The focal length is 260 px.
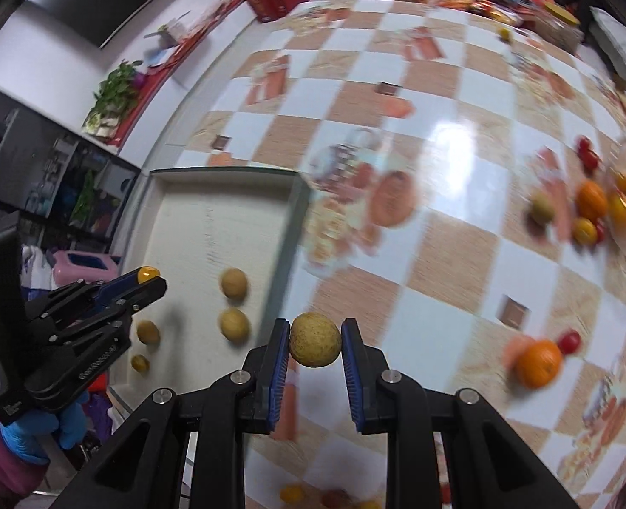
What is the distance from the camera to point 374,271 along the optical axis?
0.652 feet

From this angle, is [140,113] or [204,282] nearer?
[204,282]

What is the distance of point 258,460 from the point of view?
0.190m

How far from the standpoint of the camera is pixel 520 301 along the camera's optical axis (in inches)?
6.01

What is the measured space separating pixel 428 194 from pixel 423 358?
130 mm

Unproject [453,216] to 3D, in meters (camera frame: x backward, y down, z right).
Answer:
(-0.185, -0.031, 0.112)

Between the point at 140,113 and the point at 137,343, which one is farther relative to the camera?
the point at 140,113

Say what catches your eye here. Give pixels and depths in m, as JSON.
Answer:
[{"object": "brownish fruit", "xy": [315, 339], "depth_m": 0.106}, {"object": "table", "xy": [427, 244], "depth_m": 0.189}]

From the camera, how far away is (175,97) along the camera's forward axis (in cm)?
119.4

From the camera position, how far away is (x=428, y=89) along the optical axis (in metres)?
0.217

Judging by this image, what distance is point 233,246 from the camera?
24.1 cm

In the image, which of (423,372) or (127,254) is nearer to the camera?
(423,372)

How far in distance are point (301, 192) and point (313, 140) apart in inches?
3.13

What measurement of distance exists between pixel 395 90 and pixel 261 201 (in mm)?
185

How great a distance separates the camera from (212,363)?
0.222 metres

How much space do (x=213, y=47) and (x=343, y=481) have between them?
197.4 centimetres

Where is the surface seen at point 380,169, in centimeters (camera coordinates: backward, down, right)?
(-21.6, -7.4, 5.8)

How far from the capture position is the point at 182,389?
228mm
